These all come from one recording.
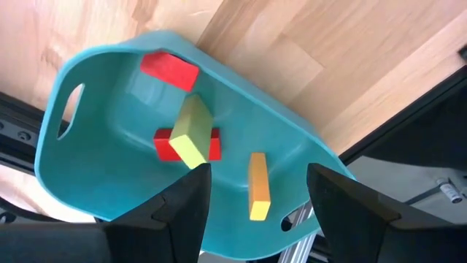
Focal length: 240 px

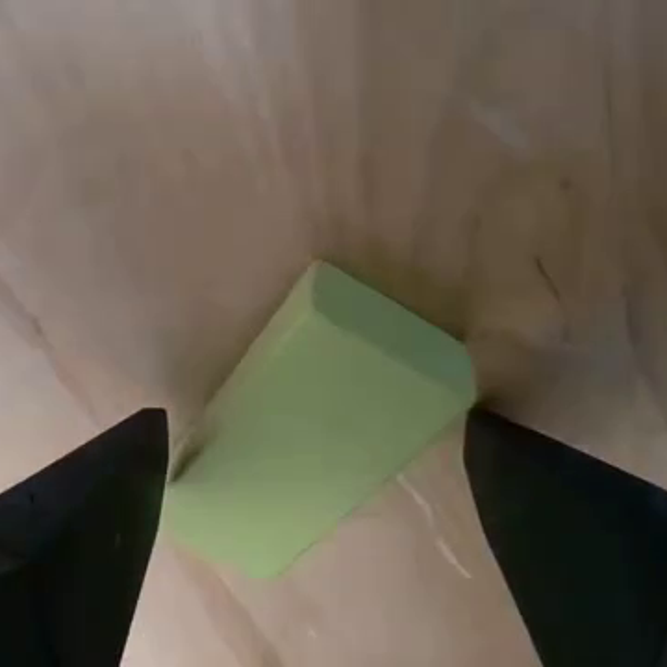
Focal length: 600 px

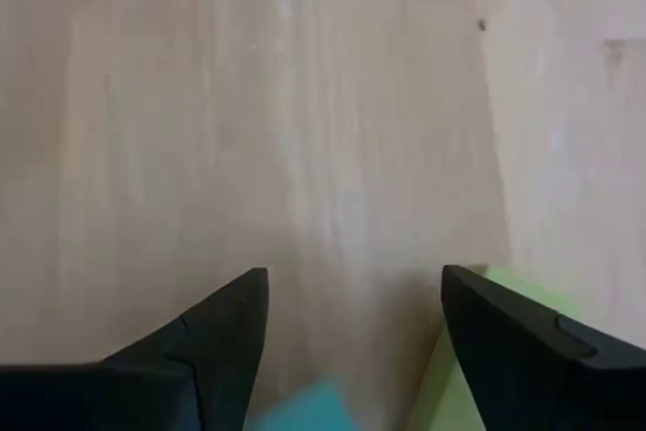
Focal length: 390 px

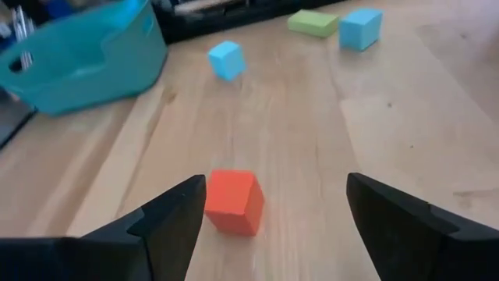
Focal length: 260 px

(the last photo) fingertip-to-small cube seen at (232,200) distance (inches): 1.9
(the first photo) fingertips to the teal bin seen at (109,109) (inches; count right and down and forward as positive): -4.8, -0.1, 4.3
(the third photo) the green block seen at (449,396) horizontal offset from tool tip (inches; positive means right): 1.1
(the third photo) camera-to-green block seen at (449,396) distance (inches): 4.3
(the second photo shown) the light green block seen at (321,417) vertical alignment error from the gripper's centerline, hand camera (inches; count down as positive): -0.4
